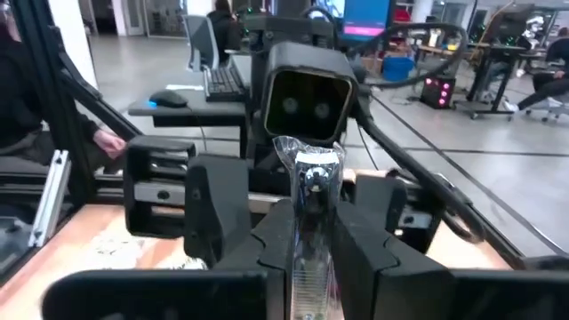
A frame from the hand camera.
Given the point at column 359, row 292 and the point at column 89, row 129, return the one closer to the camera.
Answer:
point at column 359, row 292
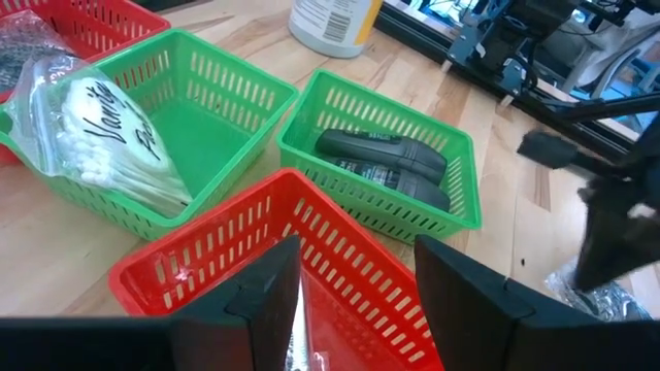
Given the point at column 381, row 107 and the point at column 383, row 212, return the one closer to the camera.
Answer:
point at column 383, row 212
